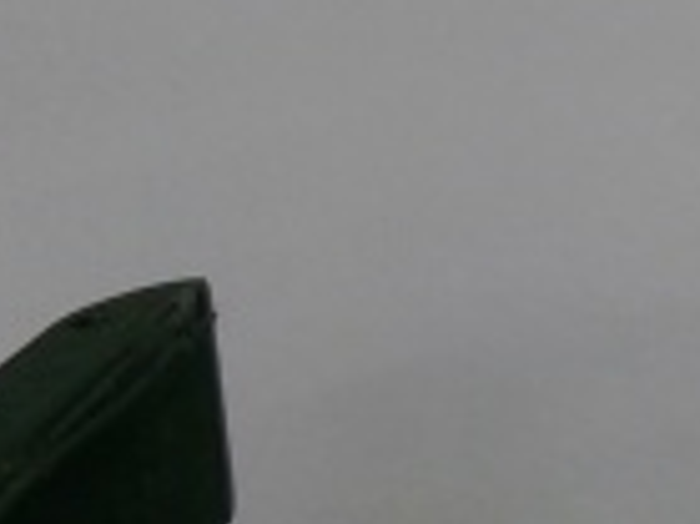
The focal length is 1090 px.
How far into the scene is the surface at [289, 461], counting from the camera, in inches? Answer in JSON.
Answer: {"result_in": 7.6}
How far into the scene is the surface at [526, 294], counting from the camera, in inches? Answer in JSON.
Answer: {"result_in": 8.4}
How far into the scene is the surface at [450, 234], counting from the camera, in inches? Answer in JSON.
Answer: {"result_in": 9.0}
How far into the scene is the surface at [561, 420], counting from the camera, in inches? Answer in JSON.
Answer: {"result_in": 7.5}
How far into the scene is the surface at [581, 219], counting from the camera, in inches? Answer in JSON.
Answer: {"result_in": 9.0}
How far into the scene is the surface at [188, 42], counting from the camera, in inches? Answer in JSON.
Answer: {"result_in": 11.4}
